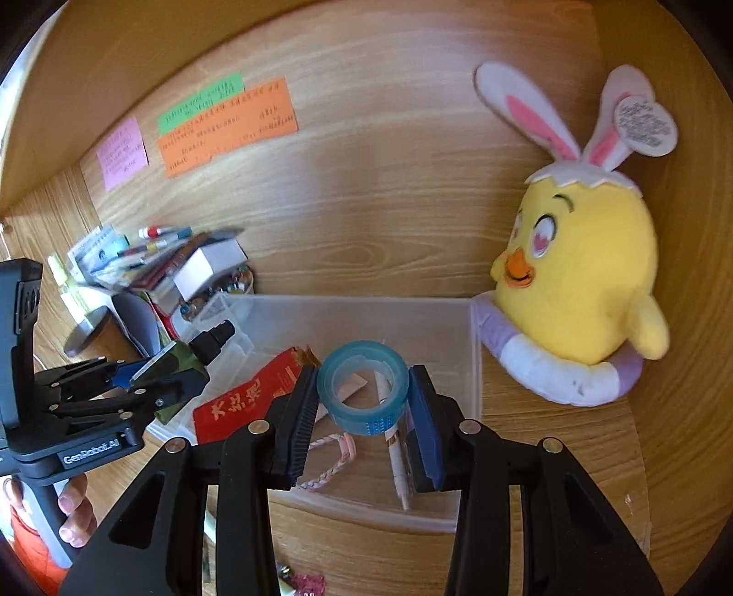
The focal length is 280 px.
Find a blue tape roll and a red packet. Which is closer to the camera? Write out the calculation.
Blue tape roll: at (355, 356), depth ≈ 12.6 cm
Red packet: at (220, 416), depth ≈ 21.3 cm
Depths: 12.6 < 21.3
Closer to the camera: blue tape roll
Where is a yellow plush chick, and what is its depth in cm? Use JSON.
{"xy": [573, 274], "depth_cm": 13.4}
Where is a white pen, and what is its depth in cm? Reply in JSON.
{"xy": [403, 485], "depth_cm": 16.6}
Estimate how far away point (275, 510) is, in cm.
17.0
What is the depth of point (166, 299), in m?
0.31
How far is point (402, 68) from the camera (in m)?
0.19
